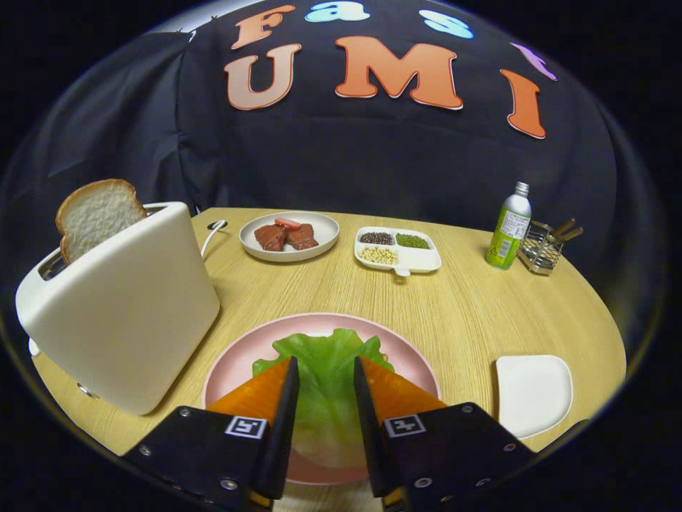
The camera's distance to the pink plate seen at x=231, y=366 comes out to 7.2 in.
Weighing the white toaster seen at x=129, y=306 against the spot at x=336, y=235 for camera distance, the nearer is the white toaster seen at x=129, y=306.
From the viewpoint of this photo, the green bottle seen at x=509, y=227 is 14.4 in away.
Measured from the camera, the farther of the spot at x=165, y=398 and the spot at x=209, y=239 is the spot at x=209, y=239.
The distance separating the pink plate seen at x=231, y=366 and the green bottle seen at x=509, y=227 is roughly 20.1 in.
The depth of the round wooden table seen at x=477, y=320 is 11.1 in.
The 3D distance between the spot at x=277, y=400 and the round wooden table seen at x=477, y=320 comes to 11.9 in.
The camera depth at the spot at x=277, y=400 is 3.3 in.
